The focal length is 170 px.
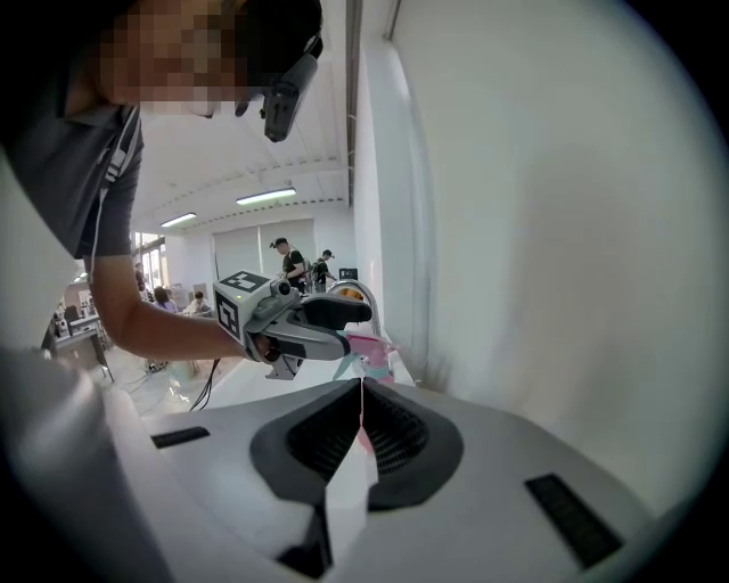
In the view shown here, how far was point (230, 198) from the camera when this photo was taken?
266.9 centimetres

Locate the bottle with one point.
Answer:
(373, 350)

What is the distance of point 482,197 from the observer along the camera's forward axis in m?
0.318

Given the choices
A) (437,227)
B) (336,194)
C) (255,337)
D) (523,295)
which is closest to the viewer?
(255,337)

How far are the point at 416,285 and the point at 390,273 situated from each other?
110mm

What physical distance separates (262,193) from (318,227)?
139.0 cm

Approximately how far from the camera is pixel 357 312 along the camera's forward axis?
0.203 m

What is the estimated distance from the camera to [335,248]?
377.3cm

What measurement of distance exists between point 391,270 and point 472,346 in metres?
0.375

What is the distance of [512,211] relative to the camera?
24.9cm

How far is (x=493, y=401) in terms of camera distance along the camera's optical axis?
308 millimetres

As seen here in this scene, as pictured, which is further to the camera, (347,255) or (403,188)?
(347,255)

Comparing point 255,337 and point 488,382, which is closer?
point 255,337

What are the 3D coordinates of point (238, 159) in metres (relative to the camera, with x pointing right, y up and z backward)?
(-1.908, 1.972, -1.840)

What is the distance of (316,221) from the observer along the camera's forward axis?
3.642m

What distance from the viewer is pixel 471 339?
16.08 inches

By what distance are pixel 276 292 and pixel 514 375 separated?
439mm

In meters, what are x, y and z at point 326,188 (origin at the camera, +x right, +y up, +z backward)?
(-0.830, 2.138, -3.201)

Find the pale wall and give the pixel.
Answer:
(547, 206)
